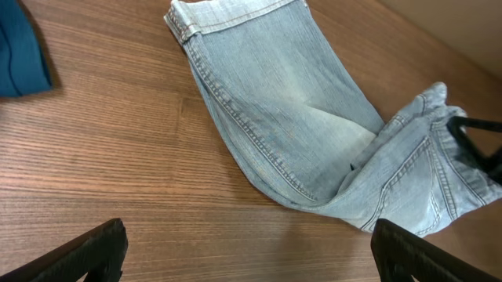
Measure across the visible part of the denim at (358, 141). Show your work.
Physical span: about 41.6 cm
Opposite edges: (172, 31), (472, 209)
Apparent span = sqrt((472 - 172)^2 + (209 - 31)^2) = 349 px
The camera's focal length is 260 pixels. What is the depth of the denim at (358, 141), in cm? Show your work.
Depth = focal length * physical span / apparent span = 260 * 41.6 / 349 = 31.0 cm
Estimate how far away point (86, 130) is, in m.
0.206
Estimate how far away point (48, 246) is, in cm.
18.1
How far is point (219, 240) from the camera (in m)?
0.242
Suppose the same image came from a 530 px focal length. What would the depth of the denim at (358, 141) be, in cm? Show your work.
Depth = focal length * physical span / apparent span = 530 * 41.6 / 349 = 63.2 cm
